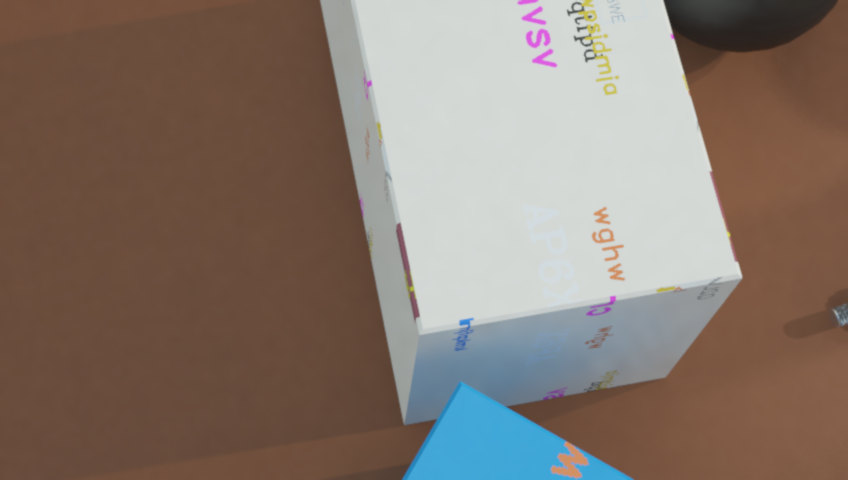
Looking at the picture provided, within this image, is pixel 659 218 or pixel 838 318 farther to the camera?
pixel 838 318

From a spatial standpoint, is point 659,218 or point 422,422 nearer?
point 659,218

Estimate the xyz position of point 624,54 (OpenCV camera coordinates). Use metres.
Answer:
(0.041, -0.038, 0.307)

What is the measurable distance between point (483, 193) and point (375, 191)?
0.04 meters

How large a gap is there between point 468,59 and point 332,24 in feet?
0.23

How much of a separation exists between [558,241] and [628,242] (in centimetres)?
1.4

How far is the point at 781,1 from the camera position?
1.163ft

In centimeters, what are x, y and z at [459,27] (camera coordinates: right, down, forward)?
(0.7, -4.4, 30.8)

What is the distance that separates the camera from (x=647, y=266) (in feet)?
0.96

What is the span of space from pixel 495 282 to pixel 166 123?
126 mm

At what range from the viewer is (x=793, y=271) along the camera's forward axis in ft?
1.23

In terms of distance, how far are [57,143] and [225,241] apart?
0.05 m

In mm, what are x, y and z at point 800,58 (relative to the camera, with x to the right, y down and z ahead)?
(100, -48, 395)

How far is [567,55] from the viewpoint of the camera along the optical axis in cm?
30.7

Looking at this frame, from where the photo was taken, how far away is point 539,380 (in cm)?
33.9

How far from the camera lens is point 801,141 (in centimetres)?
38.7

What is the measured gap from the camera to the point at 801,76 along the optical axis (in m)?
0.39

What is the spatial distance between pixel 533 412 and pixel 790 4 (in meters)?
0.12

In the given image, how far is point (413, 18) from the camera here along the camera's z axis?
308 millimetres

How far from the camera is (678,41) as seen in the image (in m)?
0.40
